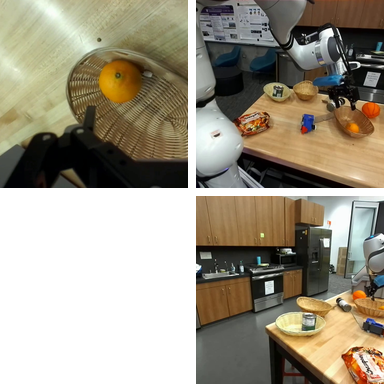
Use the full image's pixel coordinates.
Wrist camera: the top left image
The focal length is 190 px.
distant one of the spot at pixel (119, 43), the spot at pixel (183, 171)	the spot at pixel (119, 43)
the spot at pixel (37, 96) depth beyond the wicker basket at (134, 120)	3.7 in
the spot at pixel (119, 43) ↔ the wicker basket at (134, 120) distance	4.8 in
further back: the spot at pixel (158, 34) or the spot at pixel (43, 105)	the spot at pixel (43, 105)
straight-line distance the spot at pixel (37, 96) to the spot at pixel (156, 162)	13.3 in
sensor-to-spot at pixel (0, 102) distance	18.2 in
distance from camera to the spot at pixel (156, 162)	3.6 in
